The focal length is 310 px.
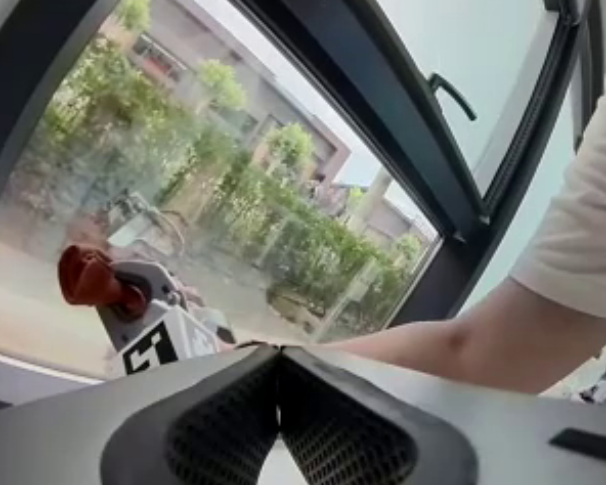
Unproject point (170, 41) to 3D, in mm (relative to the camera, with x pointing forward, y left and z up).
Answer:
(295, 154, 233)

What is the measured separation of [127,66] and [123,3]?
72 millimetres

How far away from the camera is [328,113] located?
46.5cm

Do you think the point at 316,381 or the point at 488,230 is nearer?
the point at 316,381

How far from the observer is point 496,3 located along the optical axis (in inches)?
21.30

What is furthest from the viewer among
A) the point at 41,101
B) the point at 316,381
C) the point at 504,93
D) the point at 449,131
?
the point at 504,93

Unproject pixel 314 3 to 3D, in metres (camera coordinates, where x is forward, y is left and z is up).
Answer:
(0.267, -0.016, 0.250)

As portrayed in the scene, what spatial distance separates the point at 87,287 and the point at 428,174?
53.8 cm

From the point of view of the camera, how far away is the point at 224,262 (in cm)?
51.0

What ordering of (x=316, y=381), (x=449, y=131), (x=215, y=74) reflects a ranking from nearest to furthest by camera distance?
(x=316, y=381), (x=215, y=74), (x=449, y=131)

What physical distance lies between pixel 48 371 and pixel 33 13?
1.486ft

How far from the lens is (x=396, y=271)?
0.804 metres

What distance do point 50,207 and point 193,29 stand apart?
28.5cm

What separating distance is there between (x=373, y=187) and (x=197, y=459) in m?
0.584

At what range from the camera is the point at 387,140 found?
1.520ft

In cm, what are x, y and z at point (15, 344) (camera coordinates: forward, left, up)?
(35.0, 41.7, -17.1)

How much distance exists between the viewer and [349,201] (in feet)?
1.939

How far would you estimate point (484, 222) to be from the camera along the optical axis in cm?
73.7

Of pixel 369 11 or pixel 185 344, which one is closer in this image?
pixel 185 344

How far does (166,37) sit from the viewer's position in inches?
11.40

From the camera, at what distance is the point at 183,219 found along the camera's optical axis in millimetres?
433

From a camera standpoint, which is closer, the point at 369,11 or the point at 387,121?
the point at 369,11

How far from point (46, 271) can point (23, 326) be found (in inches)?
4.11
